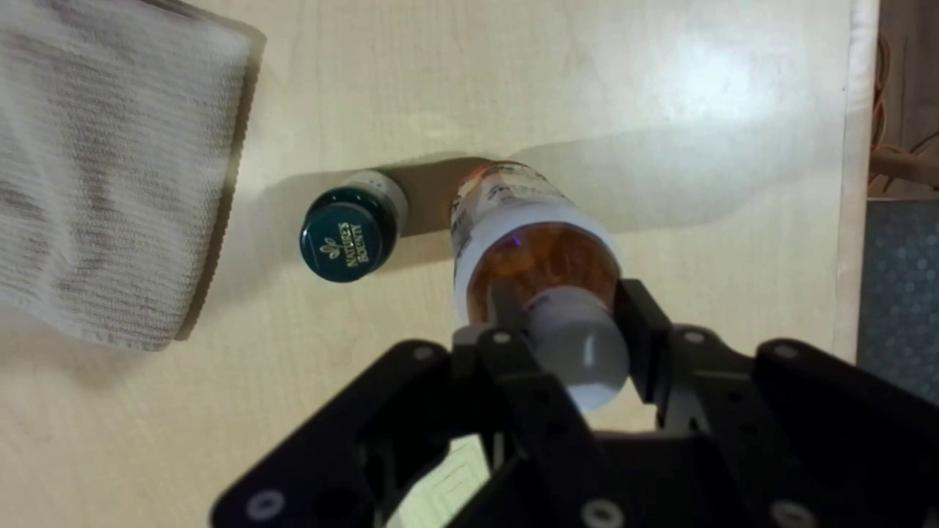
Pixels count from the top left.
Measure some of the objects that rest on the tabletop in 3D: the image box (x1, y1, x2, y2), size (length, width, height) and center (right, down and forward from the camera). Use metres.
1. green capped bottle: [299, 170, 408, 282], [0.048, 0.043, 0.109], [-0.061, -0.030, 0.316] m

